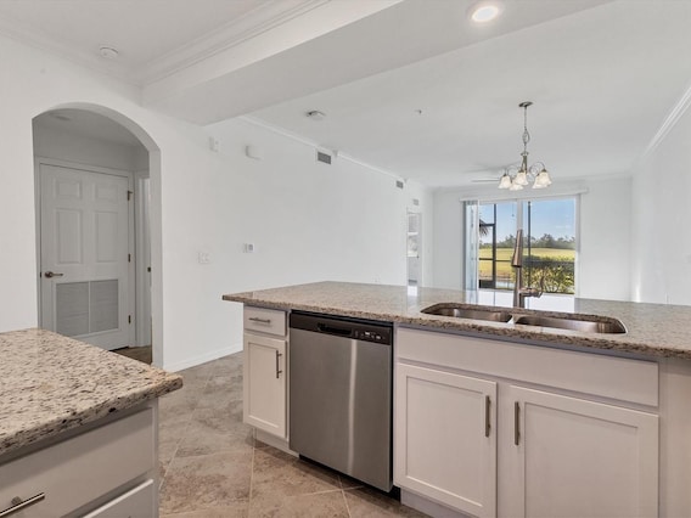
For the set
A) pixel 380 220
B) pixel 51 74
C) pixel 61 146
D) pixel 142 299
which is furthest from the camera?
pixel 380 220

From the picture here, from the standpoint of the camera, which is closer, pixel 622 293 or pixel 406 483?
pixel 406 483

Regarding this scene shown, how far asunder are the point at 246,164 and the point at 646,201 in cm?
579

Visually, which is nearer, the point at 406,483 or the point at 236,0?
the point at 406,483

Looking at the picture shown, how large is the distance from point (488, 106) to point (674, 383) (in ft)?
10.7

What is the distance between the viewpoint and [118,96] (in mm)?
2966

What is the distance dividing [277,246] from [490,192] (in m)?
5.89

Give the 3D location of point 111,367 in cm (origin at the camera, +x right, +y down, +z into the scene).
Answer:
(-58, 27, 91)

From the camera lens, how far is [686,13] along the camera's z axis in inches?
90.8

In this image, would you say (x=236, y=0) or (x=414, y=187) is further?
(x=414, y=187)

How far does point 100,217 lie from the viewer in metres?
4.13

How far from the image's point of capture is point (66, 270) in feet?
12.7

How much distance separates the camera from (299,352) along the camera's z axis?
76.0 inches

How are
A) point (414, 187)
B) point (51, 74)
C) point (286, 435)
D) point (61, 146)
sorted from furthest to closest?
point (414, 187) > point (61, 146) > point (51, 74) > point (286, 435)

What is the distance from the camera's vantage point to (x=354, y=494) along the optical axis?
180 centimetres

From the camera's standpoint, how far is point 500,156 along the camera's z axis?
5755 millimetres

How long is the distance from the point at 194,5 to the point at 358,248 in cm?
441

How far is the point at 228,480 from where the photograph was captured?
1896mm

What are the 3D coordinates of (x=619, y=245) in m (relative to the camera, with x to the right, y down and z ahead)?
(5.40, -0.28, 7.34)

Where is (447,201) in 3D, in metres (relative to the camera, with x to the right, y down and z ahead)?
(2.48, -1.41, 9.06)

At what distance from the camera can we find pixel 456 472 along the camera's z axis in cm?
152

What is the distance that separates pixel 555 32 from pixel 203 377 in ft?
12.5

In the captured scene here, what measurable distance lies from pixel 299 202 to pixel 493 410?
12.9 feet
